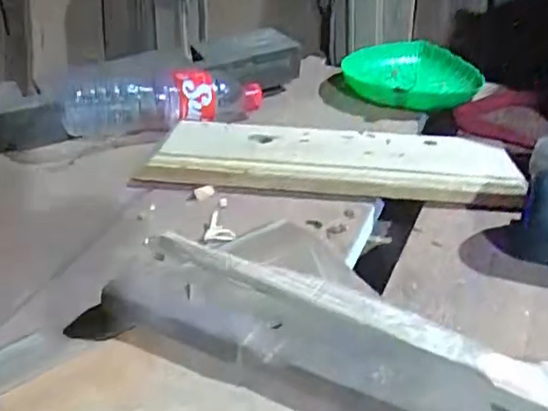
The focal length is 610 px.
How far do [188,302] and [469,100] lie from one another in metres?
0.509

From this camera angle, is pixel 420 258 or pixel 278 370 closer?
pixel 278 370

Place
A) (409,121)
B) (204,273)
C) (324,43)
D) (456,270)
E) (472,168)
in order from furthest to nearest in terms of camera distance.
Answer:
(324,43)
(409,121)
(472,168)
(456,270)
(204,273)

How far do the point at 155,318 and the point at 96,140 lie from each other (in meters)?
0.356

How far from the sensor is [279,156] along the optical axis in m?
0.616

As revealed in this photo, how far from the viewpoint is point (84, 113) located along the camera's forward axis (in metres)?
0.668

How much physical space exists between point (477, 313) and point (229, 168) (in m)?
0.270

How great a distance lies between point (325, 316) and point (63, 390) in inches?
6.53

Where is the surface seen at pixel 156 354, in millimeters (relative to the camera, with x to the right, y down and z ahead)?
(-76, 96, 395)

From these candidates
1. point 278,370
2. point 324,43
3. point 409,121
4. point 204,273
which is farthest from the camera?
point 324,43

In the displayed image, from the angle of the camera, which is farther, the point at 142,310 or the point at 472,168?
the point at 472,168

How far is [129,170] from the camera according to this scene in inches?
25.00

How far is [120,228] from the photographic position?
57.4cm

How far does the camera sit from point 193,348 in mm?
388

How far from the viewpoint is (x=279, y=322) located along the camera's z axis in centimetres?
38.1

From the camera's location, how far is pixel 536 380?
0.374 metres

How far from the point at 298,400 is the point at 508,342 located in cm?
17.3

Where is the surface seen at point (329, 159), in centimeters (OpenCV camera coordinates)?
(5.5, -4.5, 60.5)

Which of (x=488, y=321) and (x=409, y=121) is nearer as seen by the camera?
(x=488, y=321)

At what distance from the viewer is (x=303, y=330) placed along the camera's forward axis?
0.378m

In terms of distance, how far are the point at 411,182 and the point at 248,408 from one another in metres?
0.311

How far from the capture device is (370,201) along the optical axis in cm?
59.1

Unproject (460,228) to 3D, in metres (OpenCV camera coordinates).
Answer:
(0.171, 0.021, 0.559)
